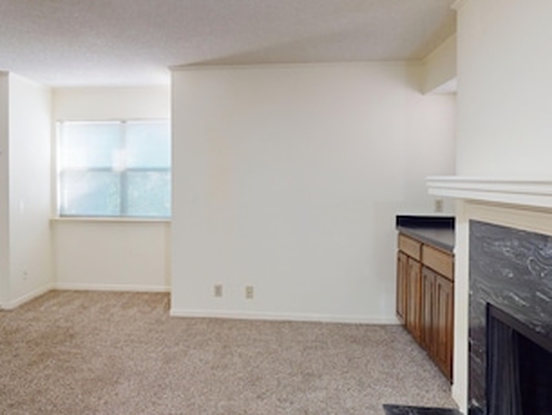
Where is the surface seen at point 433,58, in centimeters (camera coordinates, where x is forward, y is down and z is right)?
(377, -133, 135)

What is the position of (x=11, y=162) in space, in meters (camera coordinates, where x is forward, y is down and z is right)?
(4.12, -0.49, -2.84)

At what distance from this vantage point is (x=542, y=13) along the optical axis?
1879 mm

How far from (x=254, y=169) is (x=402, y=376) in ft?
7.07

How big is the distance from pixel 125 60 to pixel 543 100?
3.24m

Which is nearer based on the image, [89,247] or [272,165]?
[272,165]

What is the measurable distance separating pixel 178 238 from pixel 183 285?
48 cm

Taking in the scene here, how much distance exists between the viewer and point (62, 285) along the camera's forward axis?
16.4 ft

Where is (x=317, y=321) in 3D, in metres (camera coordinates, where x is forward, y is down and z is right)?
(4.15, 1.08, 0.36)

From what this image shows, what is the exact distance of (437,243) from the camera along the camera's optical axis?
3.11 metres

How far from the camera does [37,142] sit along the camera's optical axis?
458 centimetres

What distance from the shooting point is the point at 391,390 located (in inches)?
114

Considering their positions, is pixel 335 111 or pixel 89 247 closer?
pixel 335 111

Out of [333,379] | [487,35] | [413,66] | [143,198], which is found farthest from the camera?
[143,198]

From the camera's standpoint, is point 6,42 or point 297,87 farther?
point 297,87

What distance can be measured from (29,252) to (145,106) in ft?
7.12

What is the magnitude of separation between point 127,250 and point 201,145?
1.82m

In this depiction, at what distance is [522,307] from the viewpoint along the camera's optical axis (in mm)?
2025

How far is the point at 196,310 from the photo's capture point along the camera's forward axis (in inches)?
165

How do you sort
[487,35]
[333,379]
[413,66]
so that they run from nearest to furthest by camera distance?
[487,35] → [333,379] → [413,66]

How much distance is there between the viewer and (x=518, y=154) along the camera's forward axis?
208cm

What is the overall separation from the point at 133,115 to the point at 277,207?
2231 millimetres

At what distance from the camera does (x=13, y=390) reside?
2624 mm
